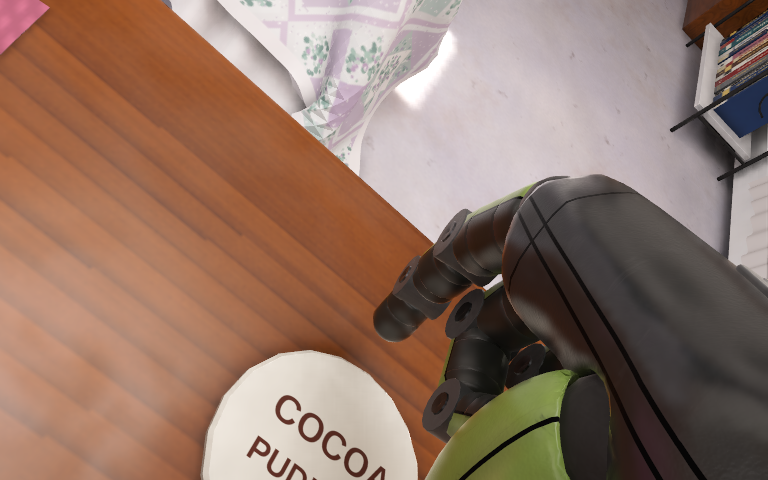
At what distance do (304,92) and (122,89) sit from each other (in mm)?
943

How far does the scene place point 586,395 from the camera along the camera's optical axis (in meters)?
0.096

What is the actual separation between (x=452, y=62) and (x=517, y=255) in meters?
1.610

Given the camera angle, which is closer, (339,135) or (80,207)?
(80,207)

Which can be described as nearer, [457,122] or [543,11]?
[457,122]

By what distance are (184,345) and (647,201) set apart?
0.133 m

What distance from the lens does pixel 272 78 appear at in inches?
46.09

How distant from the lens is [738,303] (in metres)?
0.092

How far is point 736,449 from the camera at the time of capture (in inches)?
2.88

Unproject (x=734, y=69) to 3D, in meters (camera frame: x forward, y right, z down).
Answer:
(2.245, 1.142, -0.556)

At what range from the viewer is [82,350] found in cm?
18.1

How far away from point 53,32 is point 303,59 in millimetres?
945

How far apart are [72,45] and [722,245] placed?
2.187m

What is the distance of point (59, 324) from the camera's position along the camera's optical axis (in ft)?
0.592

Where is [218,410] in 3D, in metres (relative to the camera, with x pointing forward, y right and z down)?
(0.192, -0.046, 0.048)

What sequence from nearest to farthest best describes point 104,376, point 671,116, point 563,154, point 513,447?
point 513,447
point 104,376
point 563,154
point 671,116

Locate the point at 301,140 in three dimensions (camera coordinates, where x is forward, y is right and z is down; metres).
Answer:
(0.257, -0.031, -0.037)

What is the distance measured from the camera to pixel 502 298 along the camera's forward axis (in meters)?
0.174

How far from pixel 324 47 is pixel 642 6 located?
183.5cm

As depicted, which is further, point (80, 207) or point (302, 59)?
point (302, 59)

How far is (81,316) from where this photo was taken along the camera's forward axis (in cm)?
18.4

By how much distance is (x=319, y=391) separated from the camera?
0.695 ft

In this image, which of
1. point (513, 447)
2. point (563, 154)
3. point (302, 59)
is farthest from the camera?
point (563, 154)
